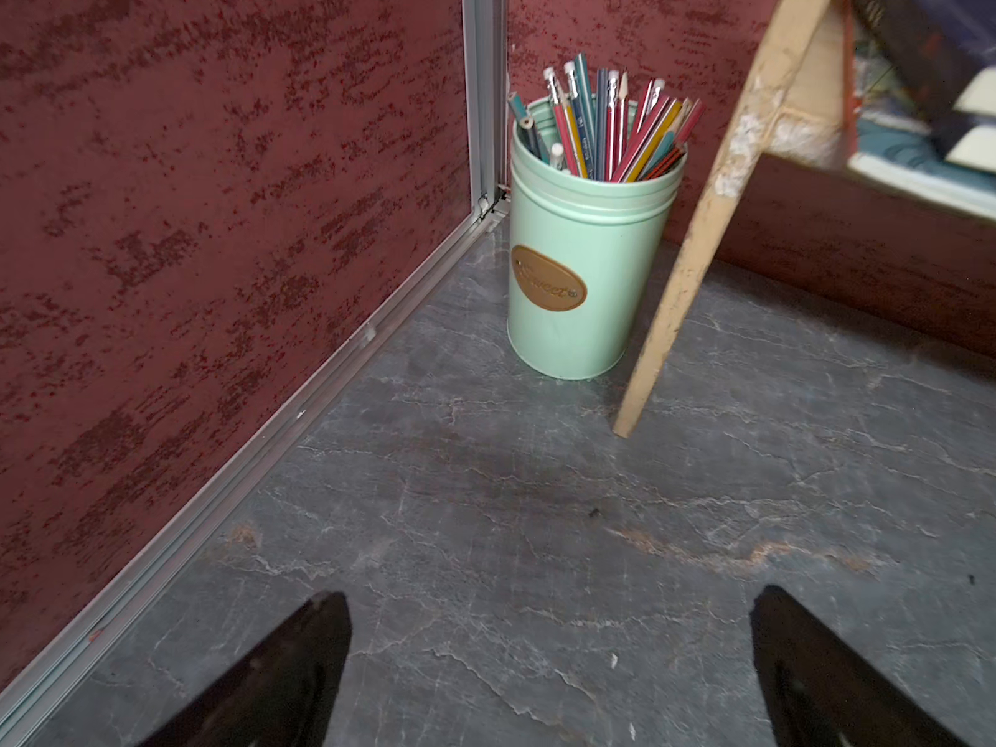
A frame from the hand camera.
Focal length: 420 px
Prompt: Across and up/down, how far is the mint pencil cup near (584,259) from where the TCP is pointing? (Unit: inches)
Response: right by 0.9 / up by 1.2

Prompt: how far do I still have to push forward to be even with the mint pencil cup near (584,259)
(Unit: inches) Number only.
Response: 7.4

